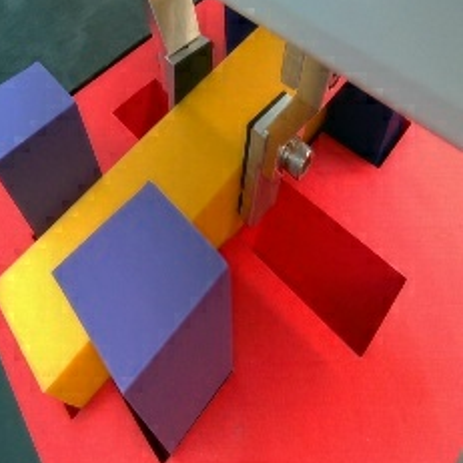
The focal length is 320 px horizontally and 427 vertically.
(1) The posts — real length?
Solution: 6 centimetres.
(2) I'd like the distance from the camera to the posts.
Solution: 7 centimetres.
